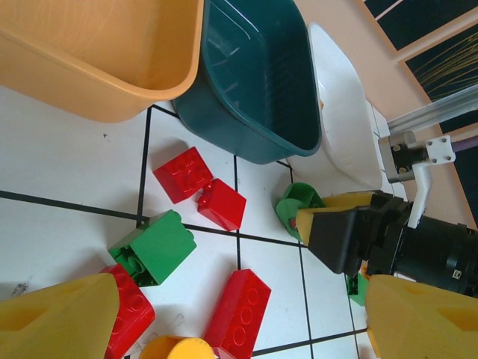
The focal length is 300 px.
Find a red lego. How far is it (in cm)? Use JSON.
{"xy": [233, 328], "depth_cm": 21.5}
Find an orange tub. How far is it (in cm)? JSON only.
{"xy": [100, 60], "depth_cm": 22.6}
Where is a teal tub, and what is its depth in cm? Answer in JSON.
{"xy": [249, 102], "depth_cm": 35.5}
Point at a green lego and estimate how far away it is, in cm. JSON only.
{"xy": [150, 253], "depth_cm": 17.8}
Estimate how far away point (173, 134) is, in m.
0.260
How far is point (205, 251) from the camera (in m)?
0.247
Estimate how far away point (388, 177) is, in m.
0.248
